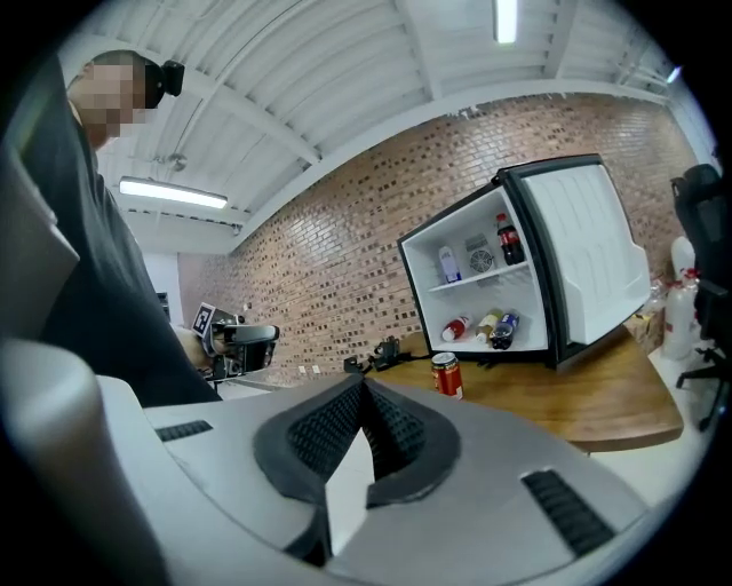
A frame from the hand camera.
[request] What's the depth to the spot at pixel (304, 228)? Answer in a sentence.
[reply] The z-distance from the camera to the spot at pixel (304, 228) is 1.96 m.
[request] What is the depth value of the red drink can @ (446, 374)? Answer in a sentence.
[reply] The red drink can @ (446, 374) lies at roughly 0.36 m from the camera.
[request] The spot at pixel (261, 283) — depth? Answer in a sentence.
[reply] The spot at pixel (261, 283) lies at roughly 2.38 m from the camera.
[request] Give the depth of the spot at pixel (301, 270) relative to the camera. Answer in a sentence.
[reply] From where the picture was taken, the spot at pixel (301, 270) is about 2.02 m away.
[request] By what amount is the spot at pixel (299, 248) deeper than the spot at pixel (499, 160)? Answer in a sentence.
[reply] The extra depth of the spot at pixel (299, 248) over the spot at pixel (499, 160) is 0.95 m.
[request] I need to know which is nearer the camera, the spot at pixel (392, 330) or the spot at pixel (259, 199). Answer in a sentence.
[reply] Comparing the spot at pixel (392, 330) and the spot at pixel (259, 199), the smaller distance from the camera belongs to the spot at pixel (392, 330).
